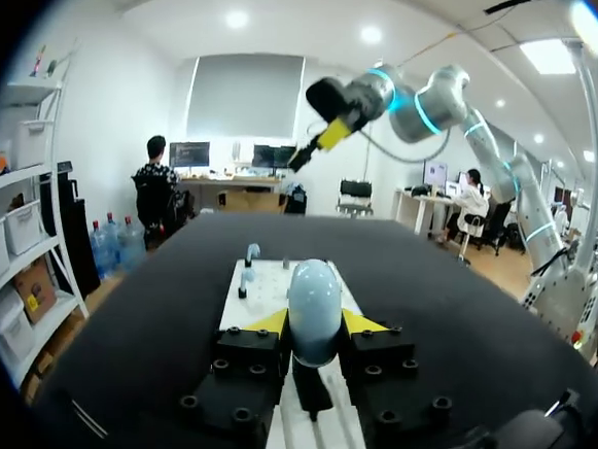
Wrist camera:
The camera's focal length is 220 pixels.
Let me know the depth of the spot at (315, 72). 2.44 meters.
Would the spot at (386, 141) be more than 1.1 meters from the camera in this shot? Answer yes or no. Yes.
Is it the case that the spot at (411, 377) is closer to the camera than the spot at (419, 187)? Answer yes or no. Yes.
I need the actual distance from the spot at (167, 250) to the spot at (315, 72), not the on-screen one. 3.00 meters.
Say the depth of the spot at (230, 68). 2.31 meters.
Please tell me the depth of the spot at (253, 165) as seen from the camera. 2.53 meters.
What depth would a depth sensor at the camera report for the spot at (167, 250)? 0.37 meters.
